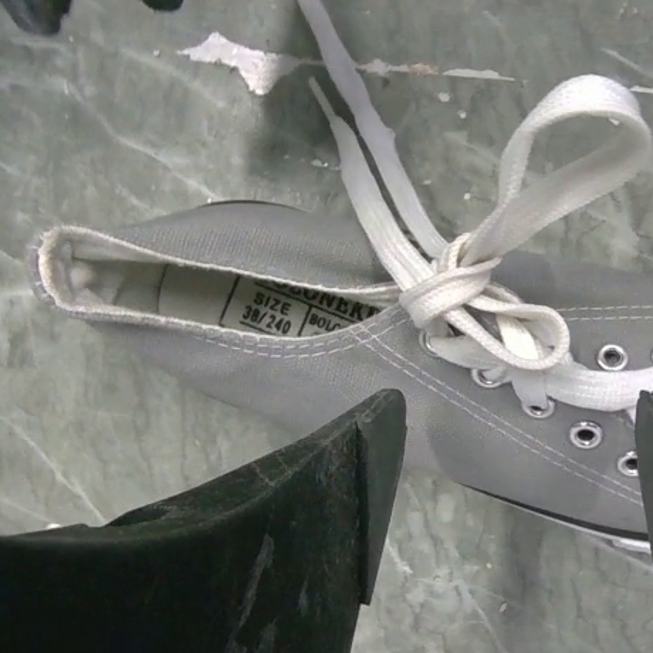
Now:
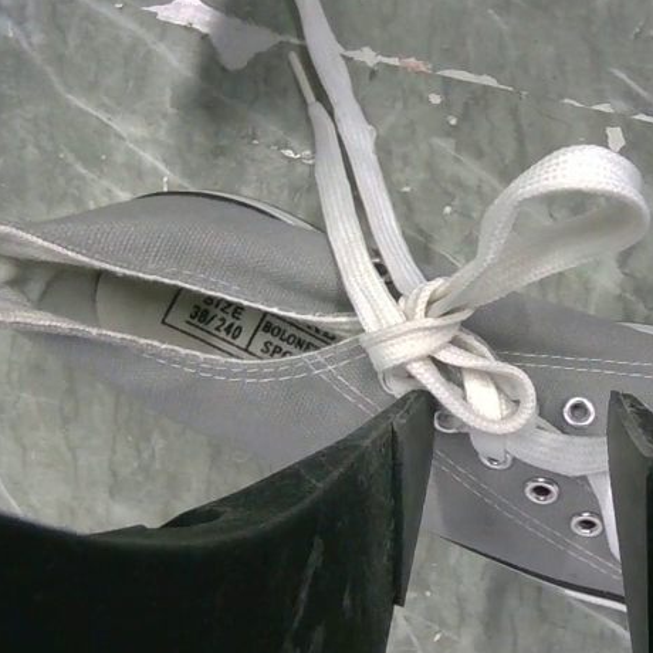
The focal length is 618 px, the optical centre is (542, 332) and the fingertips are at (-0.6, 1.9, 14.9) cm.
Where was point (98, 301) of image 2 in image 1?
[161, 308]
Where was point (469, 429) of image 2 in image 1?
[510, 374]
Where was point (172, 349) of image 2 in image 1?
[231, 333]
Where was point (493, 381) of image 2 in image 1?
[527, 328]
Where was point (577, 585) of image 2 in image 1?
[632, 532]
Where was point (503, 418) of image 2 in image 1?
[541, 358]
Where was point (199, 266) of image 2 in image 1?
[249, 254]
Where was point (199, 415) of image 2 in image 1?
[260, 395]
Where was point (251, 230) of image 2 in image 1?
[292, 222]
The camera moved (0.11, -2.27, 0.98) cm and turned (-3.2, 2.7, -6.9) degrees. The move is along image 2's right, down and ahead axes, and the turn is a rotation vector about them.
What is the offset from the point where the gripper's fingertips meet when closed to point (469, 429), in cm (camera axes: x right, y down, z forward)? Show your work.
Match in image 1: (510, 374)
Lens distortion: small
Corrected for the turn = (510, 374) rotated by (3.2, -2.7, 6.9) degrees = (478, 334)
Parallax in y = 334 - 429 = -95 px
Pixels from centre = 334 - 332 = 2 px
Depth = (focal length * move down - pixels from centre * move ahead) / parallax = (618 * (-2.27) - 2 * 0.98) / (-95) = (-1402.86 - 1.96) / (-95) = -1404.82 / (-95) = 14.8 cm
Right of the camera = (x - centre x) * depth / focal length = (469 - 542) * 14.8 / 618 = -1.7 cm
Down from the camera = (y - centre y) * depth / focal length = (429 - 332) * 14.8 / 618 = 2.3 cm
Offset = (right, down, depth) - fingertips = (-1.7, 2.3, 14.8) - (-0.6, 1.9, 14.9) = (-1.1, 0.4, -0.1) cm
Between the fingers? yes
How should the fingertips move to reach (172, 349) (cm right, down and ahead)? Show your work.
Match in image 1: (231, 333)
Lens distortion: small
Corrected for the turn = (231, 333) rotated by (3.2, -2.7, 6.9) degrees = (197, 258)
Parallax in y = 258 - 349 = -91 px
Pixels from centre = 258 - 332 = -74 px
Depth = (focal length * move down - pixels from centre * move ahead) / parallax = (618 * (-2.27) - (-74) * 0.98) / (-91) = (-1402.86 - (-72.52)) / (-91) = -1330.34 / (-91) = 14.6 cm
Right of the camera = (x - centre x) * depth / focal length = (172 - 542) * 14.6 / 618 = -8.7 cm
Down from the camera = (y - centre y) * depth / focal length = (349 - 332) * 14.6 / 618 = 0.4 cm
Offset = (right, down, depth) - fingertips = (-8.7, 0.4, 14.6) - (-0.6, 1.9, 14.9) = (-8.1, -1.5, -0.3) cm
Between the fingers? no
